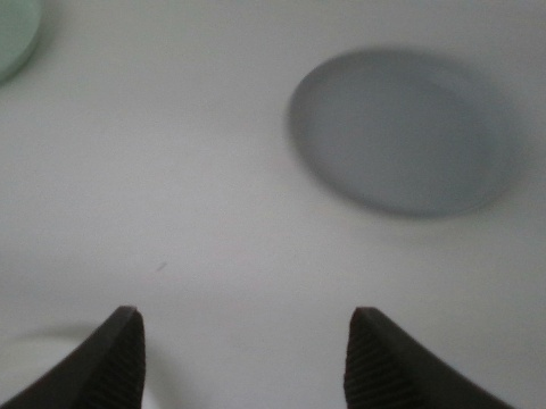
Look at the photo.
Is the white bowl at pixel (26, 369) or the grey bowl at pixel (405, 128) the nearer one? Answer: the white bowl
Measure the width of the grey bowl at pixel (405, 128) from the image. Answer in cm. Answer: around 18.7 cm
